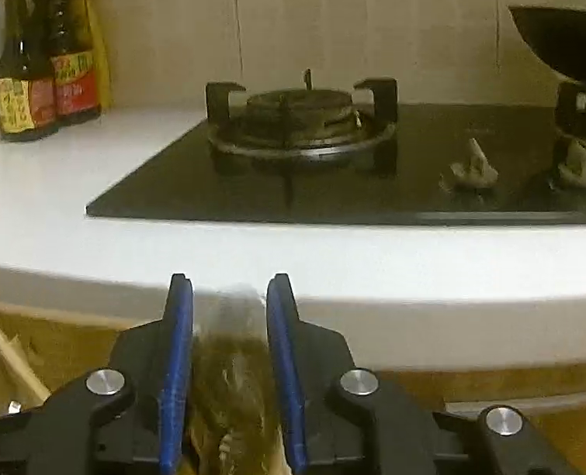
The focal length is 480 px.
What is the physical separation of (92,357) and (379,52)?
699 millimetres

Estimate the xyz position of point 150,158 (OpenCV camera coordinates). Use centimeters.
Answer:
(-15.9, -8.7, 51.1)

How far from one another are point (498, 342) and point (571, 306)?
0.048 meters

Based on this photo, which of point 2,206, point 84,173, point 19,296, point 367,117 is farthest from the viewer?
point 367,117

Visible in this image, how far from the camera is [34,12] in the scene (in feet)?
2.005

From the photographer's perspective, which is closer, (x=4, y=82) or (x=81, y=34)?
(x=4, y=82)

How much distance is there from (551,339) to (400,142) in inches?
12.00

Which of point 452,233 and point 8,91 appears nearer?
point 452,233

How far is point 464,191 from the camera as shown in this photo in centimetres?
36.5

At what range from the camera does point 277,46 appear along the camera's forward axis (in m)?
0.763

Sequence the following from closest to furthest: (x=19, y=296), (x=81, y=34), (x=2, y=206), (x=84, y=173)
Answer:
(x=19, y=296) → (x=2, y=206) → (x=84, y=173) → (x=81, y=34)

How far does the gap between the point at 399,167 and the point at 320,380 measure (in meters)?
0.369

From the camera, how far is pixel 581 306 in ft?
0.784

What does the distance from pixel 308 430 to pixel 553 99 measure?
84.8 centimetres

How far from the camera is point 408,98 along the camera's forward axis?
77.2cm

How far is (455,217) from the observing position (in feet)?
1.070

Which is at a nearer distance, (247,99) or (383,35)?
(247,99)

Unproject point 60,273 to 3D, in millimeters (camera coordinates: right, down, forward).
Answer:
(-149, 27, 283)

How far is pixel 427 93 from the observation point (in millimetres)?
764

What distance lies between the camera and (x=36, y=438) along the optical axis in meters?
0.060

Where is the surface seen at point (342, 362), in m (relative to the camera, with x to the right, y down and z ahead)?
(0.010, 0.024, 0.091)

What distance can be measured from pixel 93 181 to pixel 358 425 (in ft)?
1.420

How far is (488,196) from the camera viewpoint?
1.154 feet
